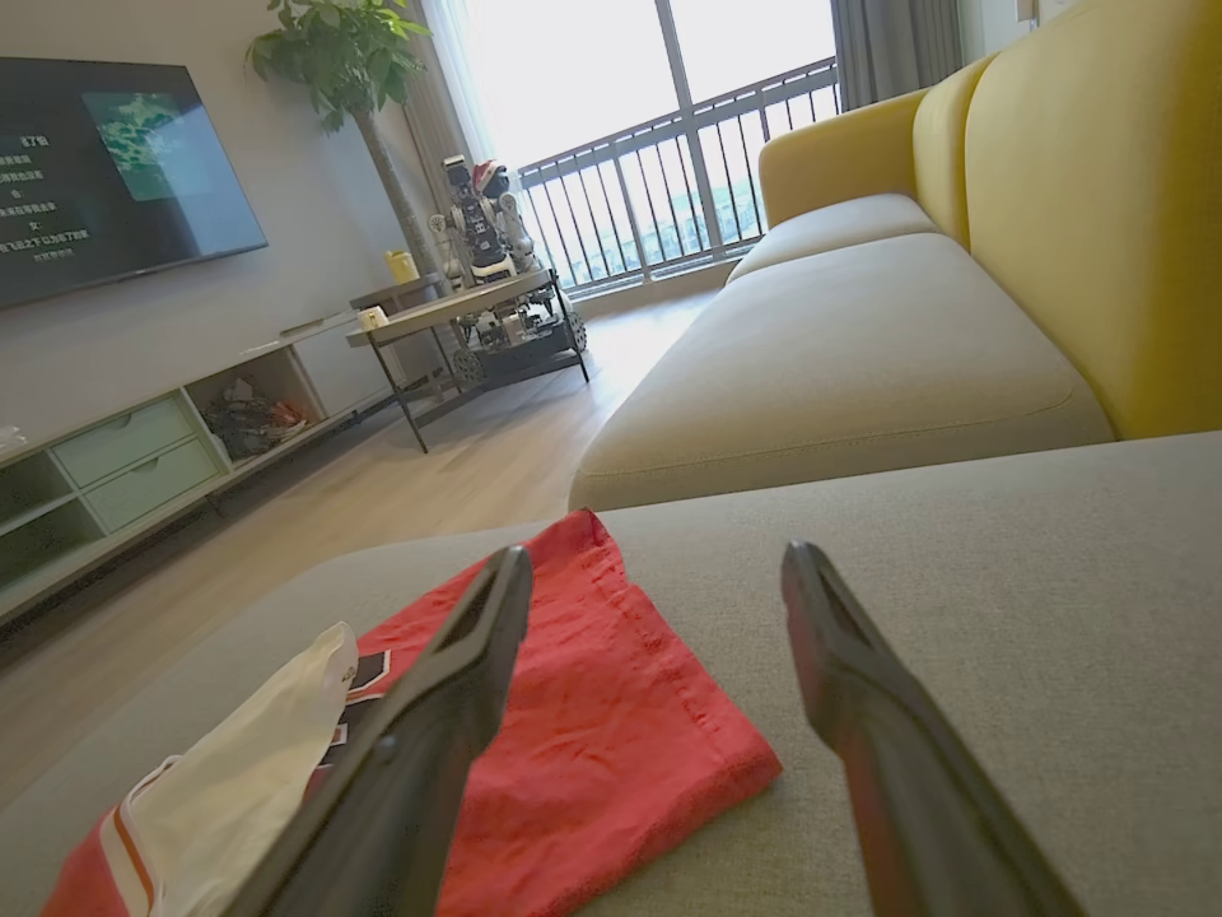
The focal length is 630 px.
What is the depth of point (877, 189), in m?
2.492
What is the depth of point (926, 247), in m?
1.256
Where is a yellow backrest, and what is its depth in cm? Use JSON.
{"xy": [1213, 148], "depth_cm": 43.1}
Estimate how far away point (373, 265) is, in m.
3.427
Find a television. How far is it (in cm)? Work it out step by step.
Pixel: (42, 167)
Endpoints: (17, 59), (72, 290)
Size in pixels = √((72 - 17)² + (290 - 59)²) = 237 px
Physical size ≈ 75.9 cm
Depth = focal length · physical size / size in pixels = 630 · 75.9 / 237 = 201.8 cm
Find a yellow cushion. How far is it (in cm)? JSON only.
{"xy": [942, 112], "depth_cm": 152.6}
